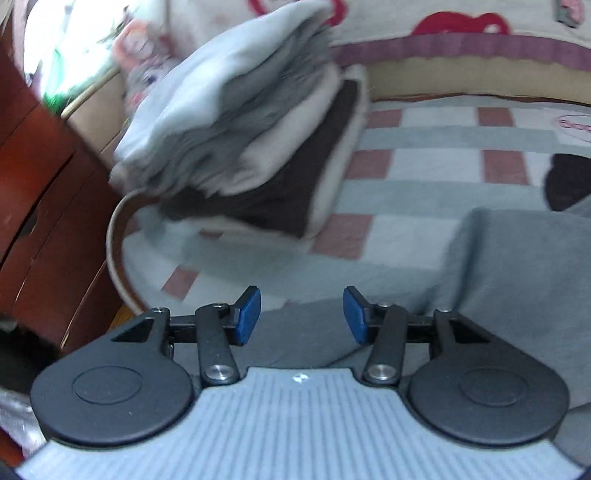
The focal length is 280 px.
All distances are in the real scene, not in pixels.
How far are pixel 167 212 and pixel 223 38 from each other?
0.280 metres

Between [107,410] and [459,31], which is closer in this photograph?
[107,410]

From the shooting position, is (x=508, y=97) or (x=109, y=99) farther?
(x=109, y=99)

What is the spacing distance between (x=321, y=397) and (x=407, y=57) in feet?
1.718

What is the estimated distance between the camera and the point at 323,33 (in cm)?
31.9

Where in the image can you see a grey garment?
(517, 281)

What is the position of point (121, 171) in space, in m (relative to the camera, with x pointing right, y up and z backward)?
(-0.411, 0.131, -0.529)

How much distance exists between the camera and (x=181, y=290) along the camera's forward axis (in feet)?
1.310

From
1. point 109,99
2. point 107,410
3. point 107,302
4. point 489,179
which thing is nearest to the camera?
point 107,410

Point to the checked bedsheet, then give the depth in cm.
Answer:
(417,161), 33.8 cm

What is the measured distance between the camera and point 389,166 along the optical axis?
14.00 inches

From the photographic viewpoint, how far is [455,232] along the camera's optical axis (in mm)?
250

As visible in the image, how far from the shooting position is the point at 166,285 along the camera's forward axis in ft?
1.379

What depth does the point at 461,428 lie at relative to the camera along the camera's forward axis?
3.7 centimetres

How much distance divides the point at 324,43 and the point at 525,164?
1.045 feet

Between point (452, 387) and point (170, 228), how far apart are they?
559mm

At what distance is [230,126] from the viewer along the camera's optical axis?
0.799 ft

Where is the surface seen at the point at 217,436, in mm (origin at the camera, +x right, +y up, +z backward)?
(-16, -40, -40)

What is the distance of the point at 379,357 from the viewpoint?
6.6 centimetres
